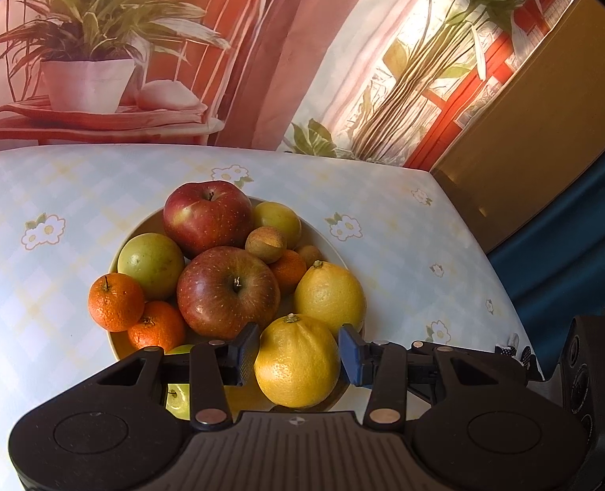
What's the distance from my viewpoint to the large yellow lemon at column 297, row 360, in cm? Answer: 14.8
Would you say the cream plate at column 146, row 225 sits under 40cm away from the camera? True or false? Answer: True
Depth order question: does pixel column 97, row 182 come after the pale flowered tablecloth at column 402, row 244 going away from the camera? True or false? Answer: False
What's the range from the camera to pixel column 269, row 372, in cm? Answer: 14.9
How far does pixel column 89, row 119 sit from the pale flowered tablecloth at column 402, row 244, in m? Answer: 0.465
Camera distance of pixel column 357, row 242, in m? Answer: 0.326
